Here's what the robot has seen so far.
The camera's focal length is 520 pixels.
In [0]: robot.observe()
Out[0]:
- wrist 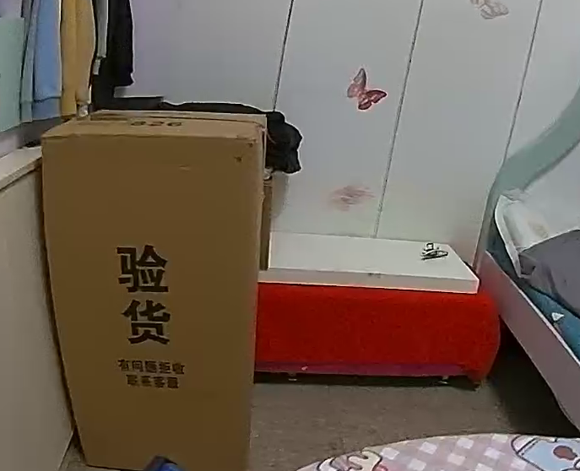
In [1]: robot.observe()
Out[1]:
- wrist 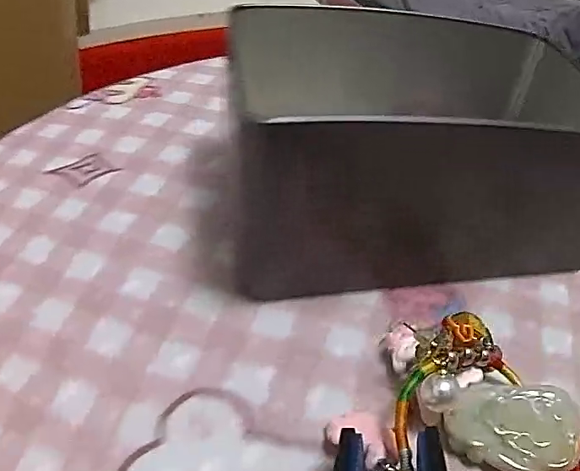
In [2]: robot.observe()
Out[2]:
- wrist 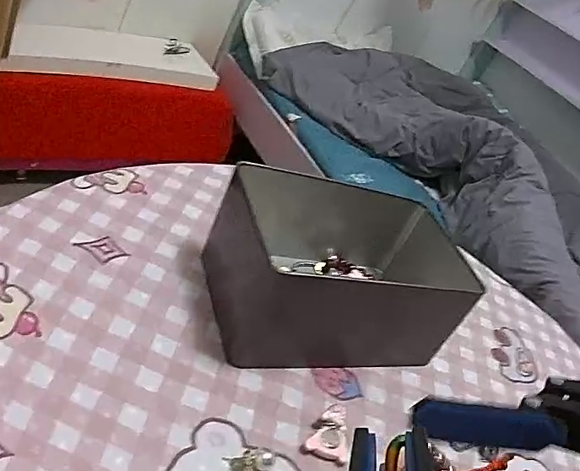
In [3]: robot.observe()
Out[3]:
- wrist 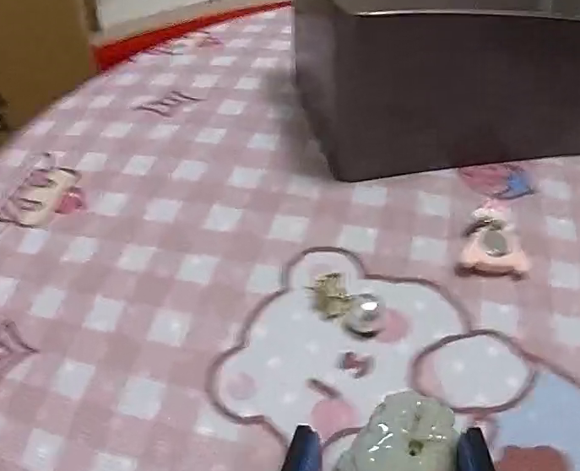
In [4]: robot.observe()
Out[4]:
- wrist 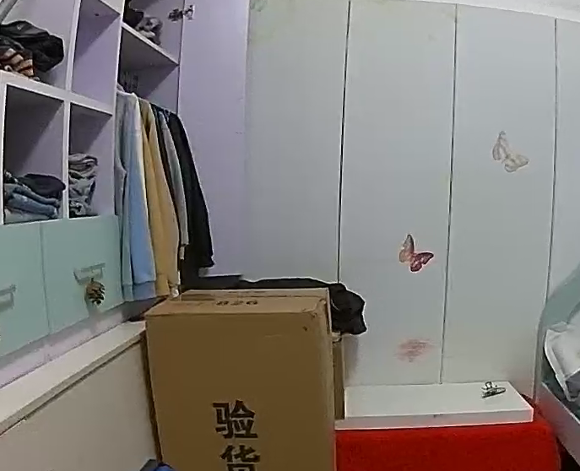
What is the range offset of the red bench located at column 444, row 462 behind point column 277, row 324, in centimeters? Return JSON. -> {"value_cm": 32.0}
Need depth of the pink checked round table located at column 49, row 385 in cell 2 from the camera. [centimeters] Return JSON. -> {"value_cm": 21.2}
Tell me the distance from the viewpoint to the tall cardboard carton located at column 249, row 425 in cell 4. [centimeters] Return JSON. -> {"value_cm": 120.2}
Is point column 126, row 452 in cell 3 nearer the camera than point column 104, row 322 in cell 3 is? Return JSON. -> {"value": true}
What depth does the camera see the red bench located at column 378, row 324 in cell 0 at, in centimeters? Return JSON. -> {"value_cm": 146.5}
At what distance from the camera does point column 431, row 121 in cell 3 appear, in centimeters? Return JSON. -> {"value_cm": 18.3}
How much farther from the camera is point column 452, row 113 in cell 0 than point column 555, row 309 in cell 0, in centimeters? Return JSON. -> {"value_cm": 34.4}
